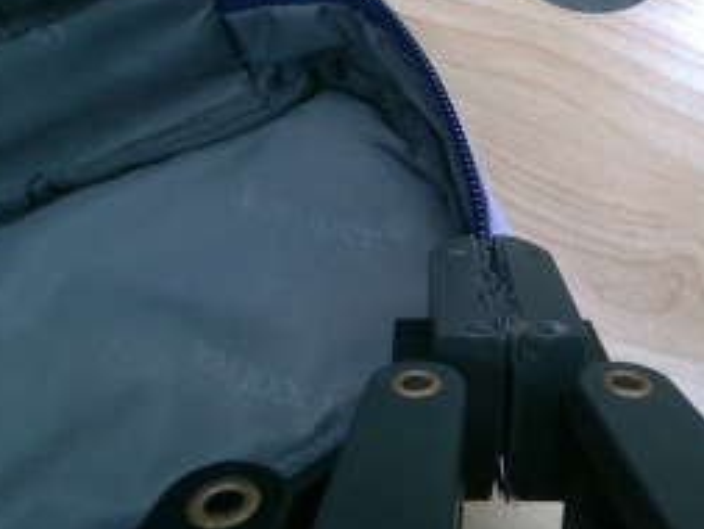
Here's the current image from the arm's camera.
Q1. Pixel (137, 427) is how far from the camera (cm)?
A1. In this image, the depth of pixel (137, 427) is roughly 12.9 centimeters.

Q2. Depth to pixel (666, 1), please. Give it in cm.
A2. Relative to the camera, pixel (666, 1) sits at a depth of 17.0 centimeters.

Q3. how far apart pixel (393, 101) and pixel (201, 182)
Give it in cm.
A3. As the crow flies, pixel (393, 101) to pixel (201, 182) is 5.6 centimeters.

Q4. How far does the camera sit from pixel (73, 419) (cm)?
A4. The range from the camera to pixel (73, 419) is 13.1 centimeters.

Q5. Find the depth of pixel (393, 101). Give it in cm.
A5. Measured from the camera, pixel (393, 101) is 16.1 centimeters away.

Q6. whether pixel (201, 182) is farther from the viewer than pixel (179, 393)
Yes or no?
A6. yes

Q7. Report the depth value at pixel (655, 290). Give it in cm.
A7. The camera sees pixel (655, 290) at a depth of 13.9 centimeters.

